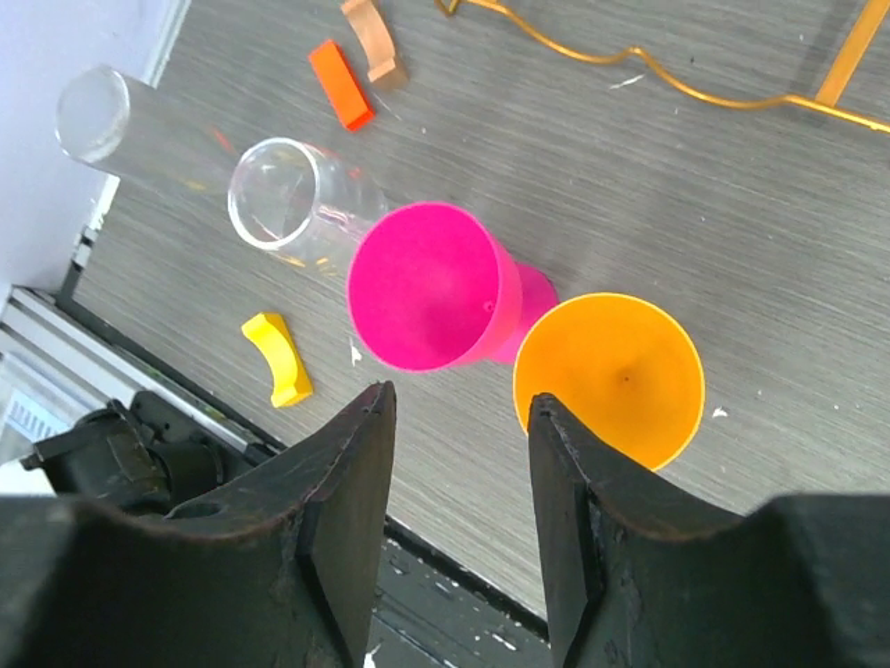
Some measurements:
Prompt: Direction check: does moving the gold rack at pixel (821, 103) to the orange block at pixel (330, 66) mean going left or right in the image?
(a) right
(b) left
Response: b

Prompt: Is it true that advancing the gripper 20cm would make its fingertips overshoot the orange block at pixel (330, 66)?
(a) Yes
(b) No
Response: b

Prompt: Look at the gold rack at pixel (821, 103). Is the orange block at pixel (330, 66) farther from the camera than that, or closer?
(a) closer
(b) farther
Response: b

